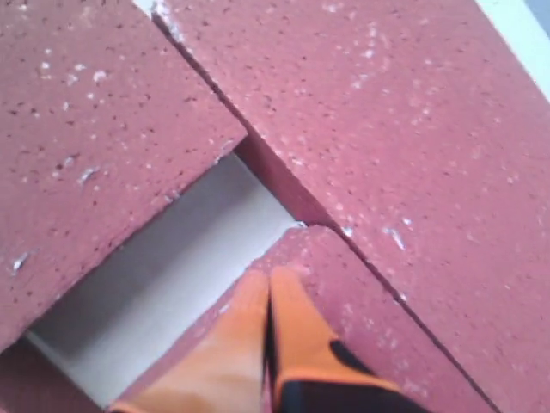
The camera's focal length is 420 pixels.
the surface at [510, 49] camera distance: 19.8 cm
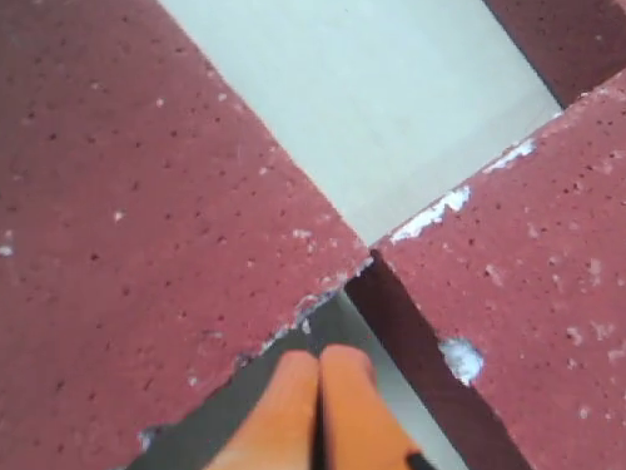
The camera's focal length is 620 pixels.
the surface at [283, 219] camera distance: 16.6 cm
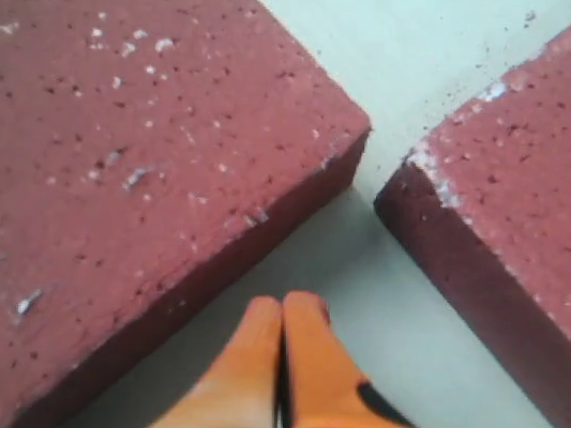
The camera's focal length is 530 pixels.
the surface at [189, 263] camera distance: 11.8 cm
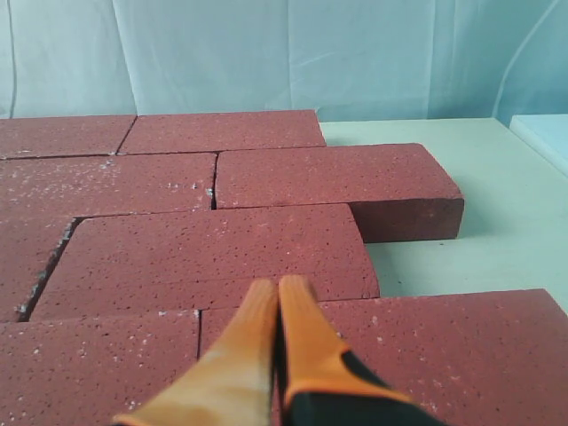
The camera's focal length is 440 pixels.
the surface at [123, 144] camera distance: 51.4 cm
